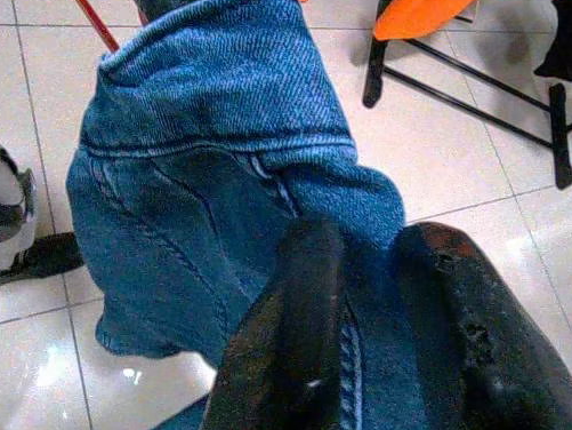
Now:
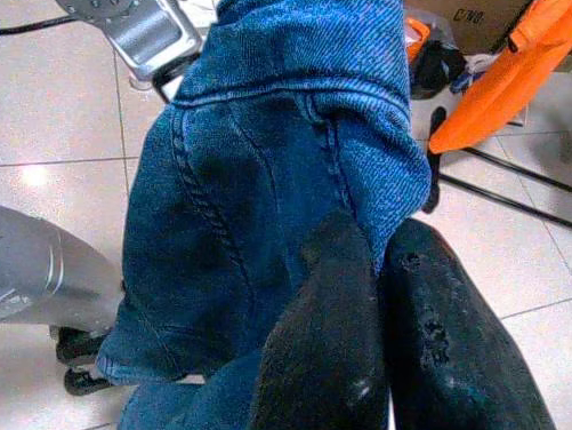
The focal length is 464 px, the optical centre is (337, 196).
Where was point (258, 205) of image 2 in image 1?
moved
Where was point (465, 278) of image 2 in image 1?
on the gripper
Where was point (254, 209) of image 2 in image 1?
moved
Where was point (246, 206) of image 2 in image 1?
moved
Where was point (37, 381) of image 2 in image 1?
out of view
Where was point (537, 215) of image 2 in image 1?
[477, 115]
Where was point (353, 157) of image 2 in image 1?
moved
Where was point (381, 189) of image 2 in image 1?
moved
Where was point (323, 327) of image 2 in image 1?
on the gripper
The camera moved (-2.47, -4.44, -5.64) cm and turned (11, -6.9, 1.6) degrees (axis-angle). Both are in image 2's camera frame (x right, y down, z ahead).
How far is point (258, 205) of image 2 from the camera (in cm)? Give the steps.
Same point in image 1: it moved, so can't triangulate
Estimated depth ≈ 13.9 cm
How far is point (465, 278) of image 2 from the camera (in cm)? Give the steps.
Same point in image 1: it moves with the camera, so can't triangulate
Estimated depth ≈ 7.3 cm
